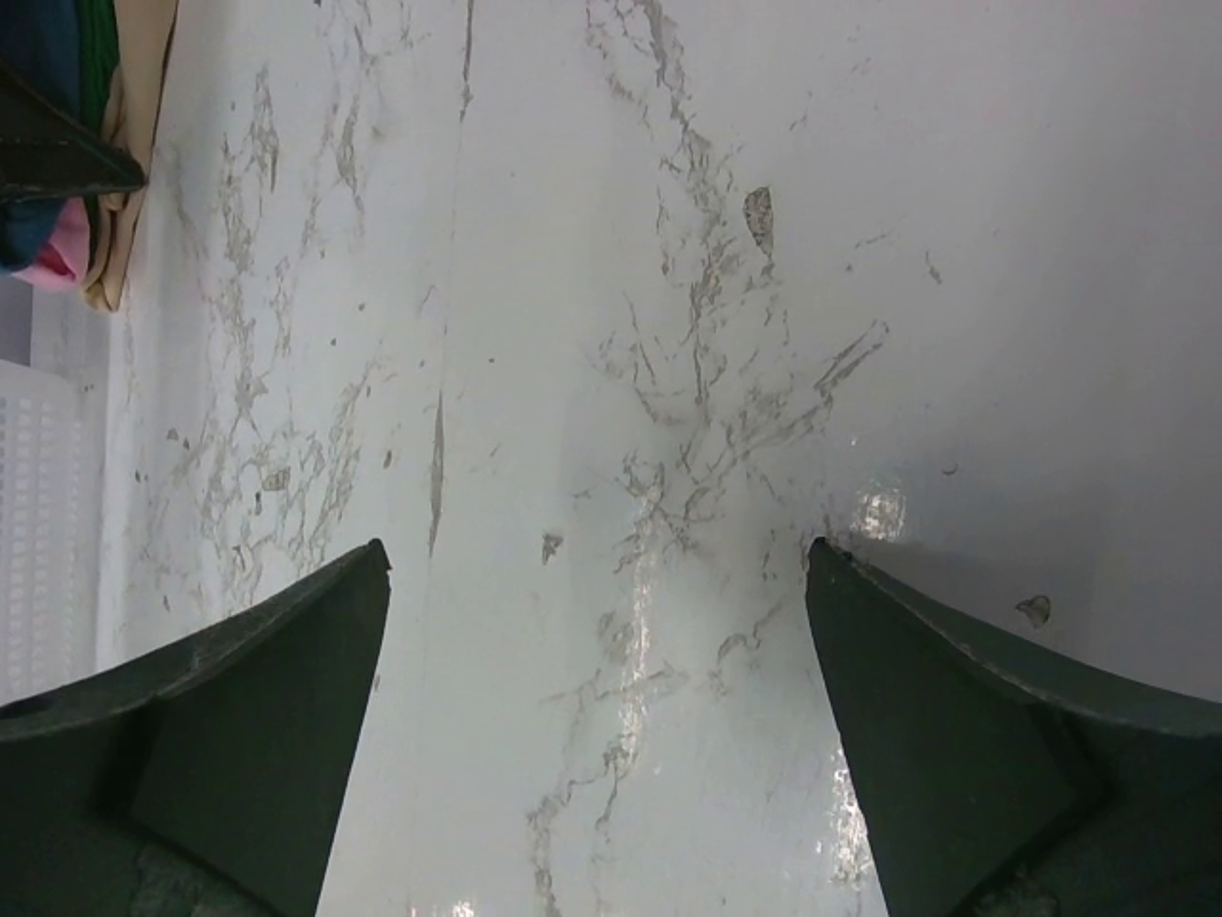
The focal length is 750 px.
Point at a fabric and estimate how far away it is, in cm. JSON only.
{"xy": [62, 266], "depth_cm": 43.6}
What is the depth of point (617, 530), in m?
0.190
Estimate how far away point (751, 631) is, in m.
0.164
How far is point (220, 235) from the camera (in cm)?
36.1
